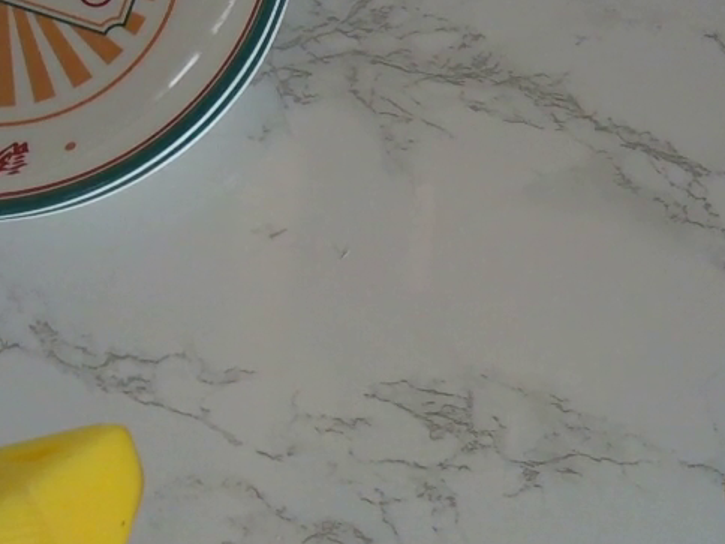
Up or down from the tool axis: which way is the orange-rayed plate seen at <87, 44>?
up
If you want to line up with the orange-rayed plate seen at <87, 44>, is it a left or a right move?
left
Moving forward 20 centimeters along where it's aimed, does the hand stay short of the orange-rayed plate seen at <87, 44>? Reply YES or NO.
NO
